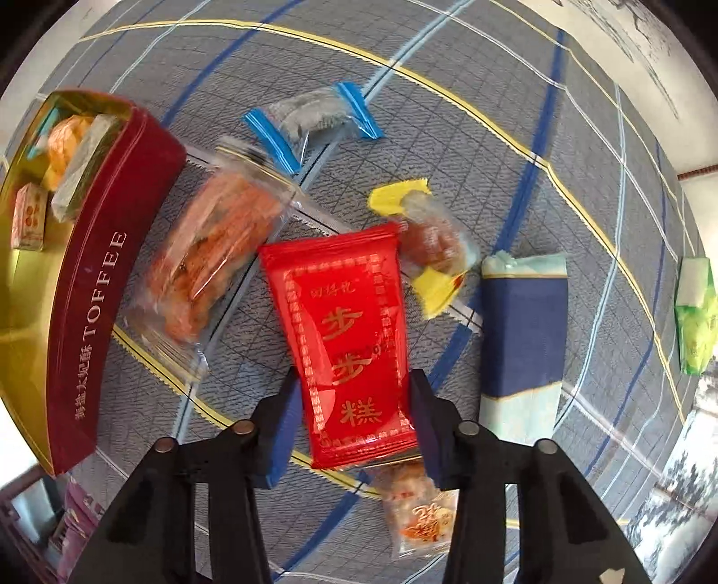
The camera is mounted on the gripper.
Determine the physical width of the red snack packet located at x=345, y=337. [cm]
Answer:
4.8 cm
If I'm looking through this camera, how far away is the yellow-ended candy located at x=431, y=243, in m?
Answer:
0.121 m
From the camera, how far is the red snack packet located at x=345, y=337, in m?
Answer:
0.111 m
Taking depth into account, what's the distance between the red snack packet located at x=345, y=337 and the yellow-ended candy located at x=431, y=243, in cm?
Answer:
5.7 cm
